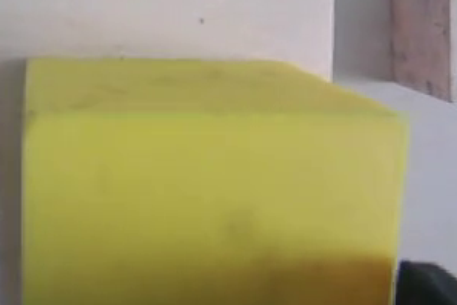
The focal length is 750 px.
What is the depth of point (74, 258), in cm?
11.0
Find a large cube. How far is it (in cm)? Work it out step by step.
Location: (212, 204)
Opposite edges: (23, 270), (391, 273)
Apparent size = √((391 - 23)² + (273 - 270)²) = 368 px
Actual size ≈ 5.6 cm
Depth = focal length · actual size / apparent size = 750 · 5.6 / 368 = 11.4 cm
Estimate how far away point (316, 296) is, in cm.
11.7
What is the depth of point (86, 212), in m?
0.109
